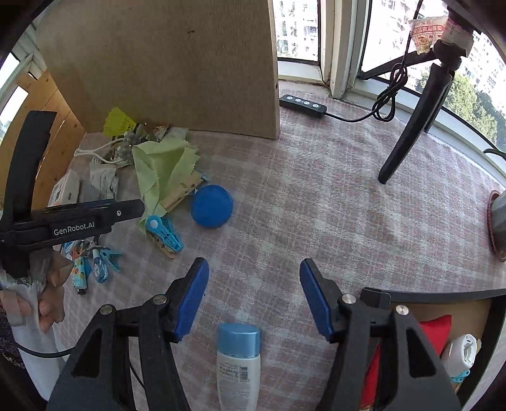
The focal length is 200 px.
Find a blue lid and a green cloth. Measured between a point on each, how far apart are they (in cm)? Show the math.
Blue lid: pixel (212, 205), depth ≈ 18.8 cm
Green cloth: pixel (163, 168), depth ≈ 18.9 cm
Difference in the image plane ≈ 6.9 cm
Depth difference = 18.9 − 18.8 = 0.1 cm
Distance = √(difference in the image plane² + depth difference²) = √(6.9² + 0.1²) = 6.9 cm
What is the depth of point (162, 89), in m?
0.174
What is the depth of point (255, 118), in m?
0.183
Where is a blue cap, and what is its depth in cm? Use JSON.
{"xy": [238, 340], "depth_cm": 14.0}
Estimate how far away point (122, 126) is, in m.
0.222
